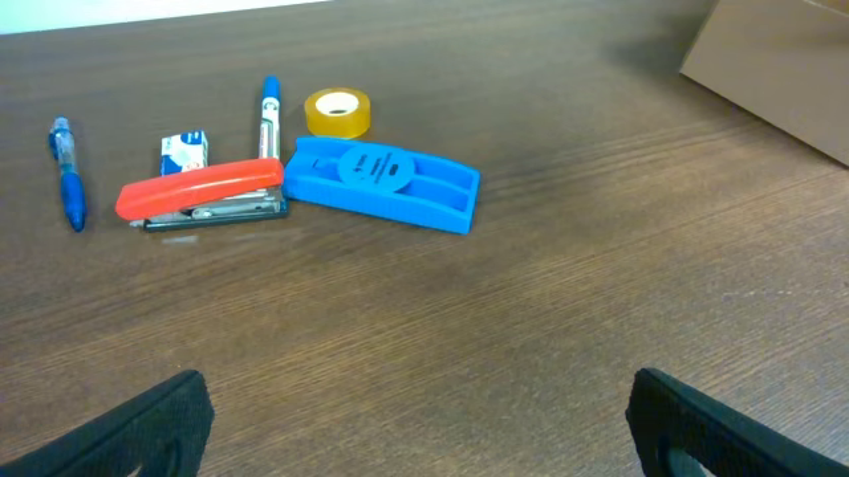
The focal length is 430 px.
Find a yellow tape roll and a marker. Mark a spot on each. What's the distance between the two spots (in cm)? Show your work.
Yellow tape roll: pixel (337, 106), depth ≈ 36.4 cm
Marker: pixel (269, 126), depth ≈ 34.7 cm
Difference across the image ≈ 5.6 cm
Depth difference = 36.4 − 34.7 = 1.7 cm
Distance = √(difference across the image² + depth difference²) = √(5.6² + 1.7²) = 5.9 cm
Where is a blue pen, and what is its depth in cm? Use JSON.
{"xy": [60, 138], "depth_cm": 32.6}
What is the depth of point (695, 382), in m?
0.241
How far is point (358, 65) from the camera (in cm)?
45.2
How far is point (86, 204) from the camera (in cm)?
30.0
